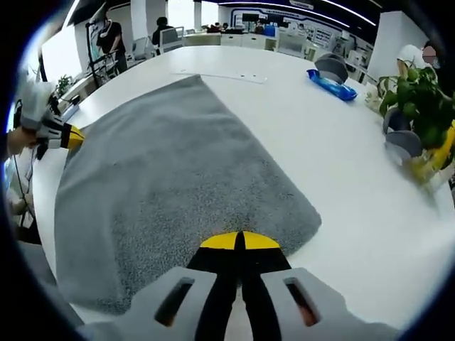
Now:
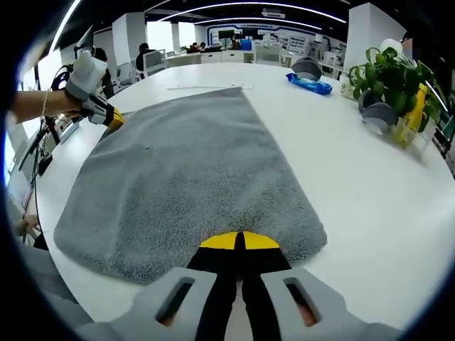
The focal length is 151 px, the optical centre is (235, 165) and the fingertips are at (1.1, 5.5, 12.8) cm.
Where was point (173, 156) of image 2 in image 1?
[145, 167]
